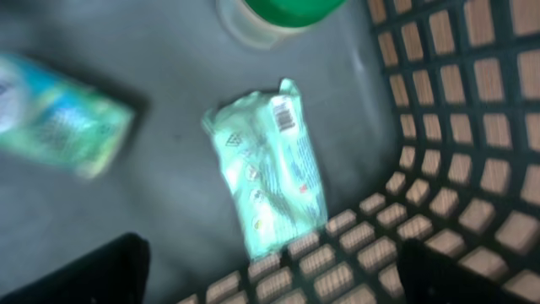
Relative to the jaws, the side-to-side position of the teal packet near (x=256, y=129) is 0.01 metres left.
